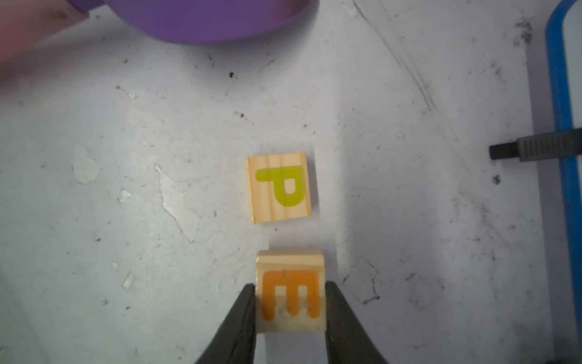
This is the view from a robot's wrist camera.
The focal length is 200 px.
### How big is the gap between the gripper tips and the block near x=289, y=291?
10mm away.

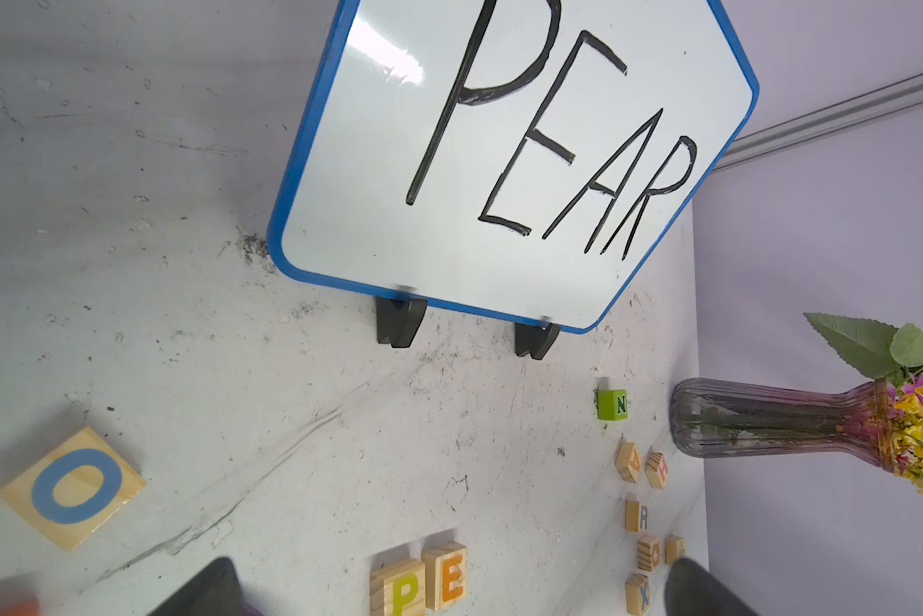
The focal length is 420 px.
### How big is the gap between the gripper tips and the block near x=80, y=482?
147mm away.

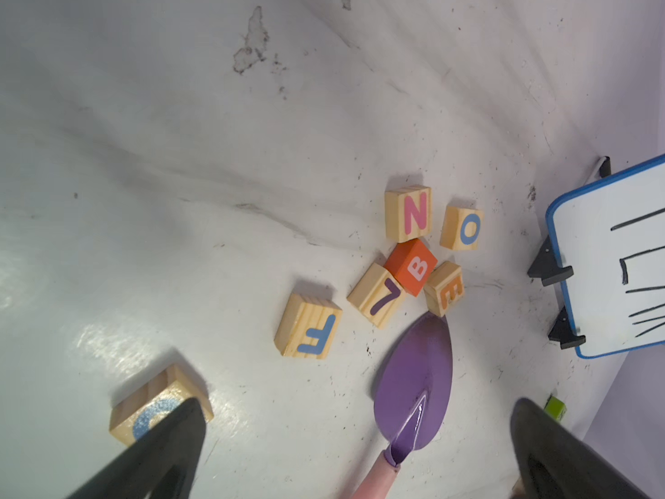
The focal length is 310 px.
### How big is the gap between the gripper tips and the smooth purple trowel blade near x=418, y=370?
147mm away.

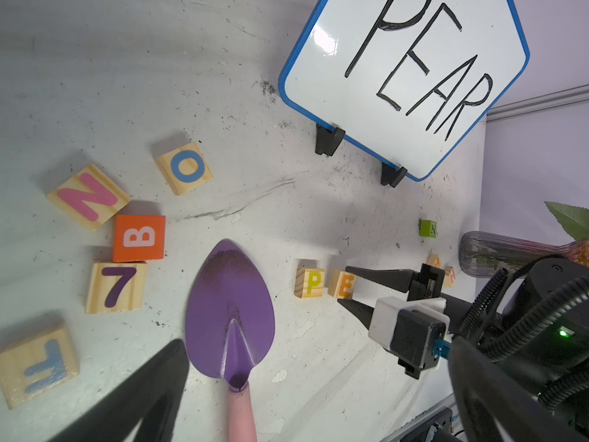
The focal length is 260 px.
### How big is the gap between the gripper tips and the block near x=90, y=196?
169mm away.

